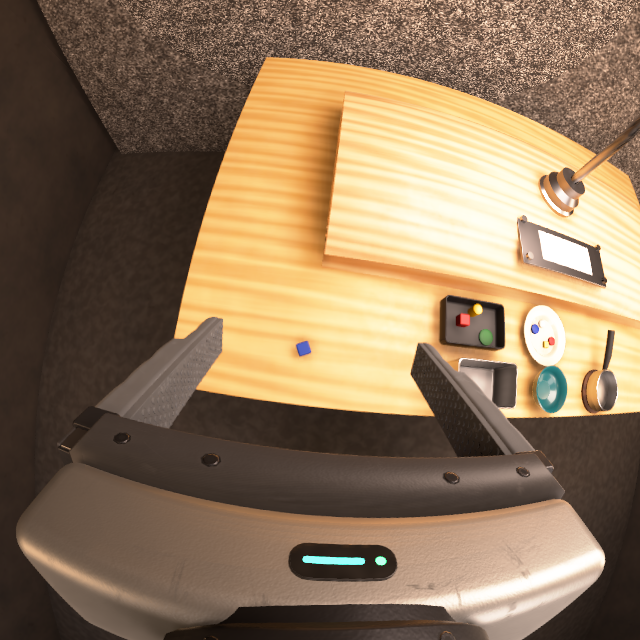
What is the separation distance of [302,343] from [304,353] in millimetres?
19

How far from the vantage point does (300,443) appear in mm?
1253

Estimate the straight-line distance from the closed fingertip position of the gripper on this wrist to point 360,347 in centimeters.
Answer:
41.2

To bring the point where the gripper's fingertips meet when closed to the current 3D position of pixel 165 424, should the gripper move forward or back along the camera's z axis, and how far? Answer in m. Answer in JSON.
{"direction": "back", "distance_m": 0.090}

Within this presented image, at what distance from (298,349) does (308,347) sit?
0.062 feet

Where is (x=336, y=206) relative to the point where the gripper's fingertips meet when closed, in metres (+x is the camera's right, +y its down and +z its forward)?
(0.030, -0.225, 0.348)

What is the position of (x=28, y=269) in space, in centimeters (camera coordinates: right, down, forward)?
(-138.0, -23.9, 105.3)

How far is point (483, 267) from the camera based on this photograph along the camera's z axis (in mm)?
579

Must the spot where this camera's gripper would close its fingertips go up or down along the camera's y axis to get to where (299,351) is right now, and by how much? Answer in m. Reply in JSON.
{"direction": "down", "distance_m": 0.040}

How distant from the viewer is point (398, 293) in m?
0.64

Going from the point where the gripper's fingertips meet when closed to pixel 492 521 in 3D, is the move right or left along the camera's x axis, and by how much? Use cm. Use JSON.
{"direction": "right", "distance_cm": 3.8}

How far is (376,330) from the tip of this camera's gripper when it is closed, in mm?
428

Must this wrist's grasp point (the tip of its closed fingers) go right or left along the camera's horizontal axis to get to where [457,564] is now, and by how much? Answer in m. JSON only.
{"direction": "right", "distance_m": 0.026}

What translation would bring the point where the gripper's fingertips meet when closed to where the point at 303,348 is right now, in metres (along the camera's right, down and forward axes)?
(-0.030, 0.034, 0.377)

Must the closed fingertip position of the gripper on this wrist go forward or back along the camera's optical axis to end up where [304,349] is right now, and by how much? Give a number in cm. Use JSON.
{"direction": "forward", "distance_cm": 37.7}

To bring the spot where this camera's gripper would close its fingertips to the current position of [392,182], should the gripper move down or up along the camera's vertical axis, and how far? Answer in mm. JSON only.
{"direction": "up", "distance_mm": 282}

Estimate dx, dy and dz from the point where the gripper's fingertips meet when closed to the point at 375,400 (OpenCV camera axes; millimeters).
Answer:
(106, 135, 382)

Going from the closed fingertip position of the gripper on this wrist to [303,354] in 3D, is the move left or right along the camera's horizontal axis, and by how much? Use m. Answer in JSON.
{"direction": "left", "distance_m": 0.030}

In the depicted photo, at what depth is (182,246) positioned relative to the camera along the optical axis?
1.41m
